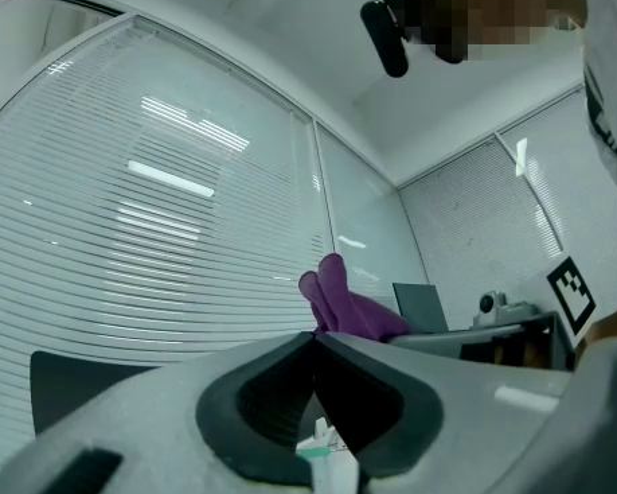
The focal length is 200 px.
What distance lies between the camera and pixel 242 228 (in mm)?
628

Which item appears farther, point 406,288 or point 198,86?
point 406,288

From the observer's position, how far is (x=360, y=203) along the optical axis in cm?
126.6

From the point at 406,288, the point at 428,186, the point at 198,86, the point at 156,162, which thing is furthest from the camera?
the point at 428,186

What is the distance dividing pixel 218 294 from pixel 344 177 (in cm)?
105.5

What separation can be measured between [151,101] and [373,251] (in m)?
1.249

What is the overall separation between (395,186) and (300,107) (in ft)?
4.301

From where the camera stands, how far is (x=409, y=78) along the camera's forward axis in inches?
75.74

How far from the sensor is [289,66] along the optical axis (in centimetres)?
130.0

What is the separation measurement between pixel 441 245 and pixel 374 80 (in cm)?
234.0

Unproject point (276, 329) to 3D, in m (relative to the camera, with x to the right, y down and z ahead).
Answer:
(-0.097, 0.248, 0.587)

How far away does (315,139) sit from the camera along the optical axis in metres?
1.159

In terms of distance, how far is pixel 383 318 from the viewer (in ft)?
0.477

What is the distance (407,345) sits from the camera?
0.124 meters

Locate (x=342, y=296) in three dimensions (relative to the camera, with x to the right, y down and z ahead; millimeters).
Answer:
(24, 36, 143)

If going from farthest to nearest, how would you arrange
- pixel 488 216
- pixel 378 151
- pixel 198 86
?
pixel 378 151 → pixel 488 216 → pixel 198 86

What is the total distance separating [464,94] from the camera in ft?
4.840

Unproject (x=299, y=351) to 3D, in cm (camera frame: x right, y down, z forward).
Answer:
(-0.5, 5.3, 9.7)

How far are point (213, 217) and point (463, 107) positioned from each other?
2483 mm

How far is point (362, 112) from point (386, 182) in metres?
1.309

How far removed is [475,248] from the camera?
55.61 inches

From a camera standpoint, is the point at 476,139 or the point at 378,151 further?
the point at 378,151

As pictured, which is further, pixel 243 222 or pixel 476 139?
pixel 476 139
